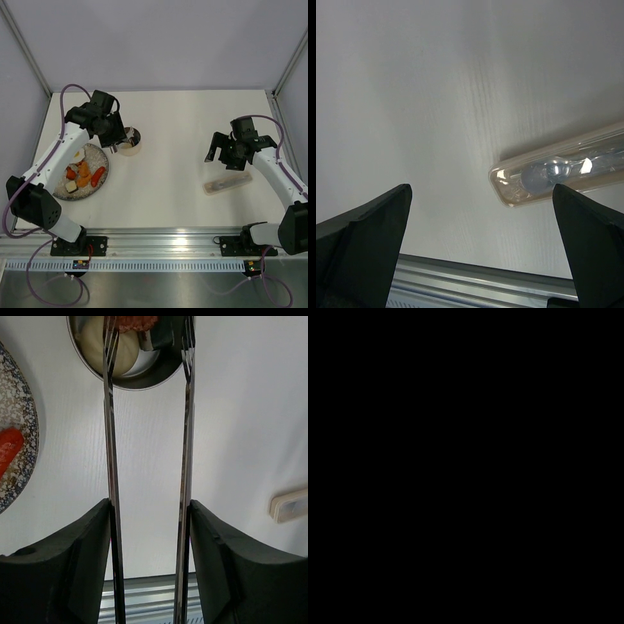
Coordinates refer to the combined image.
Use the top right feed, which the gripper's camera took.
> distance from fingertips to the long translucent plastic case seen at (598, 160)?
5.1 in
